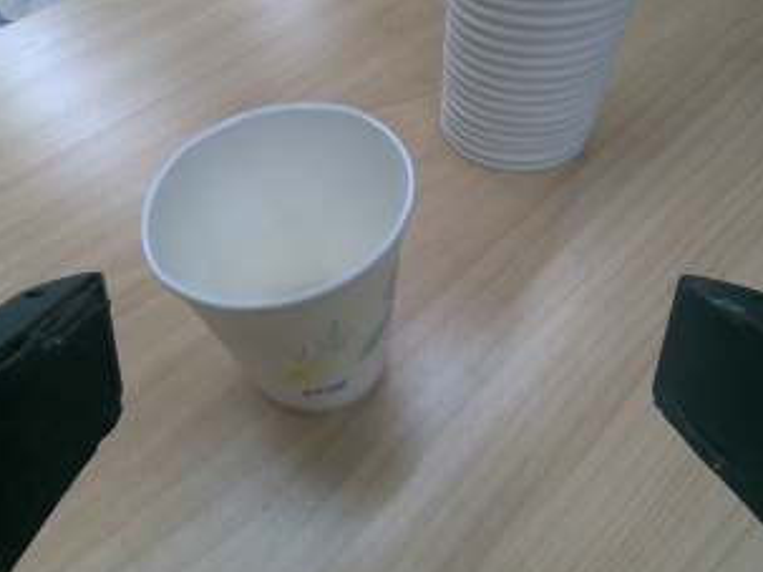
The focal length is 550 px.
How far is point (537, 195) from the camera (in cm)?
24.3
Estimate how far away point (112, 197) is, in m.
0.266
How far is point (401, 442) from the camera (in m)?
0.183
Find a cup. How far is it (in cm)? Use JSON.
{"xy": [280, 202], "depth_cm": 18.3}
